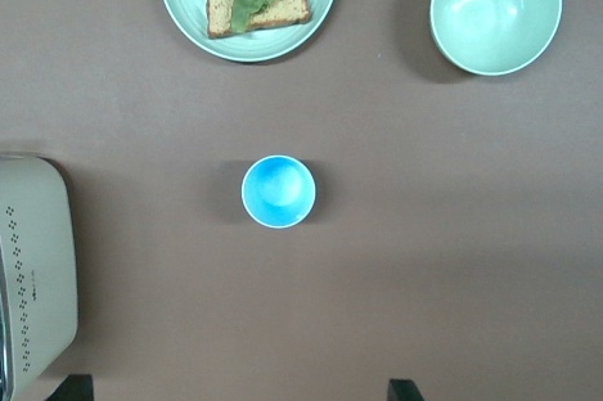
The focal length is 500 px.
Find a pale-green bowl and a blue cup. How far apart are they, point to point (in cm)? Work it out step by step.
Pale-green bowl: pixel (495, 9), depth ≈ 55.3 cm
Blue cup: pixel (278, 189), depth ≈ 58.7 cm
Offset across the image ≈ 31.4 cm
Depth offset = 58.7 - 55.3 = 3.4 cm
Total distance = sqrt(offset across the image^2 + depth offset^2) = sqrt(31.4^2 + 3.4^2) = 31.6 cm
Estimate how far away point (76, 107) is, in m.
0.59
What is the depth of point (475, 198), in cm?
60.0
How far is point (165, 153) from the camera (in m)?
0.60
